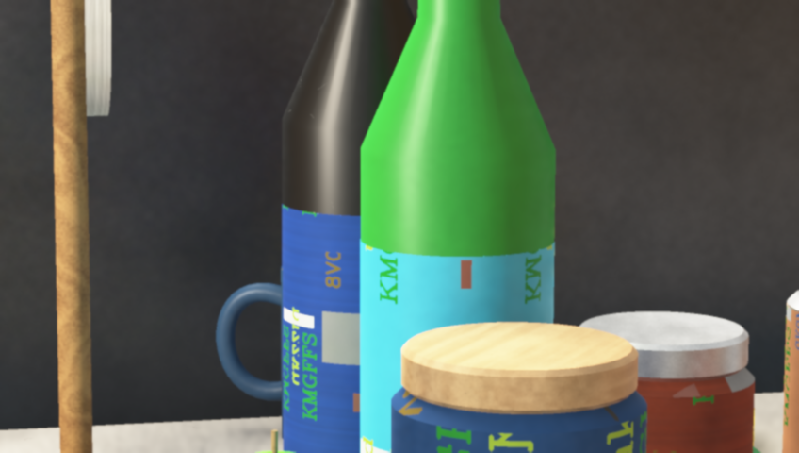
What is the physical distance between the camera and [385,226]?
0.88 meters

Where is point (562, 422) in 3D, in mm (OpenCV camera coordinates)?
(53, 64, 759)

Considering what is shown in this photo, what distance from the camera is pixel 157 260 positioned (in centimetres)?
134.4

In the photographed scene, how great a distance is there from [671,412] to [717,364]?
2.7 cm

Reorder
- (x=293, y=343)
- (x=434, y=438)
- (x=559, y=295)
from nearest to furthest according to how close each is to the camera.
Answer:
(x=434, y=438)
(x=293, y=343)
(x=559, y=295)

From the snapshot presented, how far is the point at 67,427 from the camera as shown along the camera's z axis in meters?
1.04

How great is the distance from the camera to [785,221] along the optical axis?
1.42 metres

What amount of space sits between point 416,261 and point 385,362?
4.4 centimetres

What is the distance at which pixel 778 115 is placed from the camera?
141.1 cm

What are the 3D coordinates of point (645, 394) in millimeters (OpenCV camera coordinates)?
(97, 66, 909)

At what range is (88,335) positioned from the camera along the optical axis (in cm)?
104.0

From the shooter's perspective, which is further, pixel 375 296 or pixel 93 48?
pixel 93 48

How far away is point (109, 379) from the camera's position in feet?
4.42

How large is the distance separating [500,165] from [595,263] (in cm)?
53.9

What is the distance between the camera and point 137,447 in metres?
1.18

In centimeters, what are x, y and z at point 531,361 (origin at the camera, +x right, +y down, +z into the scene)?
(4.4, 4.5, 76.9)

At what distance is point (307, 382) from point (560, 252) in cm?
43.1

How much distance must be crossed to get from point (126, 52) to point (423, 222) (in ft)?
1.60

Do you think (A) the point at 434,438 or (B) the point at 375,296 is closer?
(A) the point at 434,438

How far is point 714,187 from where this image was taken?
1.41 metres

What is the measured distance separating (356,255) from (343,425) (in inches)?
2.90

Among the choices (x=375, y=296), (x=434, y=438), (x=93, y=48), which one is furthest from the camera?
(x=93, y=48)
